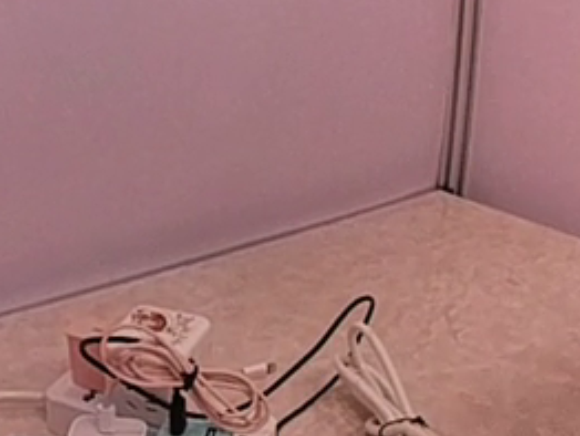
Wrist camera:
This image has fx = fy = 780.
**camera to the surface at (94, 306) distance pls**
0.700 metres

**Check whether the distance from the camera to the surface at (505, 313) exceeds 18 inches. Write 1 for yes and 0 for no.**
1

